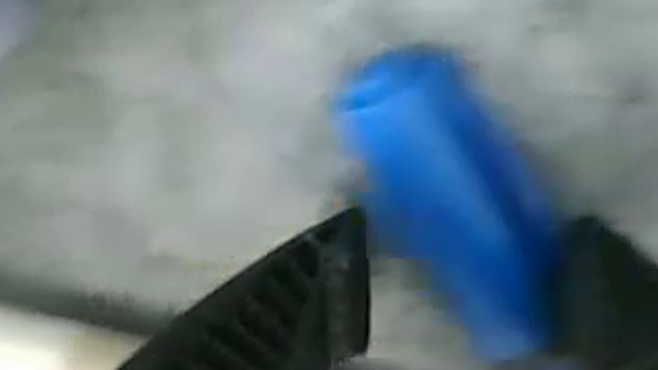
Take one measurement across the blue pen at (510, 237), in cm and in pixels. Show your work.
Physical span ≈ 1.7 cm
Opposite edges: (442, 287), (553, 207)
Span in pixels = √((553 − 442)² + (287 − 207)²) = 137 px
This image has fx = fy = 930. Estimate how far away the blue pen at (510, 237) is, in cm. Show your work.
Depth = focal length × physical span / span in pixels = 930 × 1.7 / 137 = 11.5 cm
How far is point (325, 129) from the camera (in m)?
0.113
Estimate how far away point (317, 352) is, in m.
0.106
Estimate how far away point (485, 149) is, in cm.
11.0
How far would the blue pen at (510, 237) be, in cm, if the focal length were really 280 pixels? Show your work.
Depth = focal length × physical span / span in pixels = 280 × 1.7 / 137 = 3.5 cm
